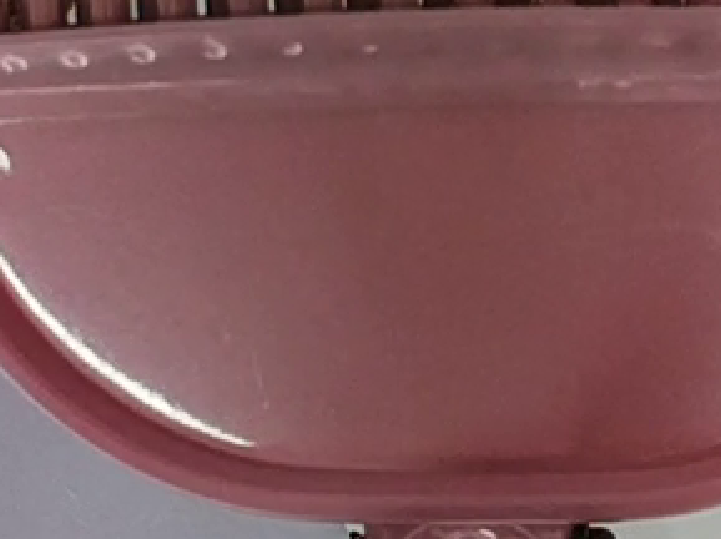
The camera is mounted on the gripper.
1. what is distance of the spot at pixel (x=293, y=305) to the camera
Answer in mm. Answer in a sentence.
That's 77 mm.
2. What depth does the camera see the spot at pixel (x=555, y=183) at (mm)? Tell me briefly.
68 mm from the camera.
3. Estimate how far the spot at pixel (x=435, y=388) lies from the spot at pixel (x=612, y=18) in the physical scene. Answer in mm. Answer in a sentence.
They're about 36 mm apart.
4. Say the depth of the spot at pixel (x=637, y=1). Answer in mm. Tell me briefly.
Looks like 64 mm.
